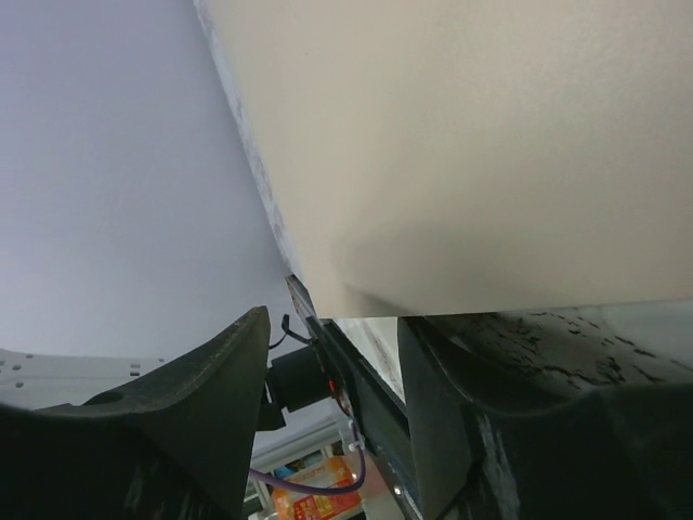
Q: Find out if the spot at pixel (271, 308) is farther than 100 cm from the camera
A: no
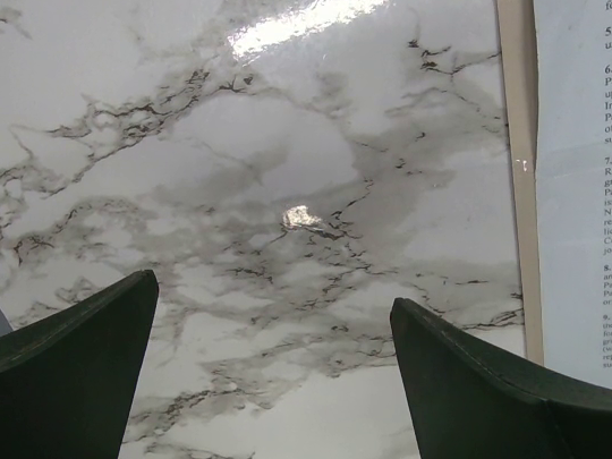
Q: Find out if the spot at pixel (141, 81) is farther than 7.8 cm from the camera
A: yes
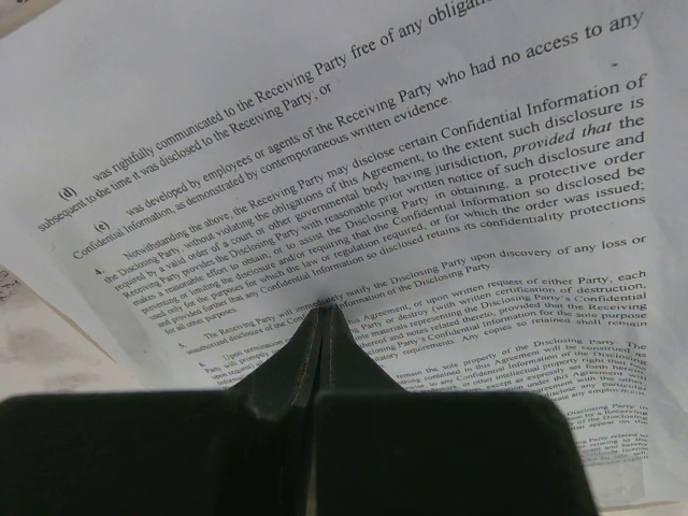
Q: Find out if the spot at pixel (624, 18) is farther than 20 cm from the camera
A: no
